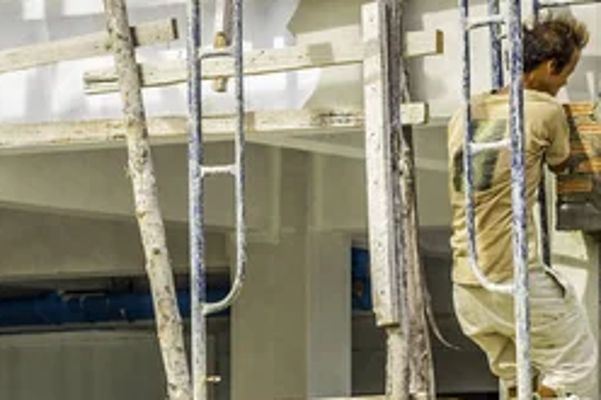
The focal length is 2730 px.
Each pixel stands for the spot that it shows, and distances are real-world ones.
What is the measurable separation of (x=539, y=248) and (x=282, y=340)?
5.29 m

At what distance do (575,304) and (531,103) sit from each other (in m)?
0.67

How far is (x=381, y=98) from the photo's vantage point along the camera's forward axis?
9617 millimetres

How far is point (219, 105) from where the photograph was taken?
10.7m

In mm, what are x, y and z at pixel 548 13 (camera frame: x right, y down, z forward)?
(891, -669, 9830)

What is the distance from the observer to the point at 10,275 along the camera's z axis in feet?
54.0

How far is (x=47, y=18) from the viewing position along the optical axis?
11.3 metres

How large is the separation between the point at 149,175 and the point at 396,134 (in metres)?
1.23

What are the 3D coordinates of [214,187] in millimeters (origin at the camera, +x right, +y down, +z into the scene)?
(-451, -63, 14314)

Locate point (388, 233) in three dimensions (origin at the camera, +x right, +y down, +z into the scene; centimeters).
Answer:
(30, 12, 926)

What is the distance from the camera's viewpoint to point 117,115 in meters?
11.1

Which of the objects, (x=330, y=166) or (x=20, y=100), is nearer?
(x=20, y=100)

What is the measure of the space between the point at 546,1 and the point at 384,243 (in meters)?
1.14

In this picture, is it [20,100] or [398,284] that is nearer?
[398,284]

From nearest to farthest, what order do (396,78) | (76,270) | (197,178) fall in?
1. (197,178)
2. (396,78)
3. (76,270)

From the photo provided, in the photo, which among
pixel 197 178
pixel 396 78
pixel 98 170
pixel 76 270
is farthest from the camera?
pixel 76 270

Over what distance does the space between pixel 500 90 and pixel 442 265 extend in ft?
32.5

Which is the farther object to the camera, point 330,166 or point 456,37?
point 330,166

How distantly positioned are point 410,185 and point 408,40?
0.56 meters

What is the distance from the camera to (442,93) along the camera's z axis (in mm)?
10161

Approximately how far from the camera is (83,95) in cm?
1123

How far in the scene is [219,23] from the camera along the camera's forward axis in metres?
9.77

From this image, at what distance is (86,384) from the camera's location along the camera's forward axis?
2176cm
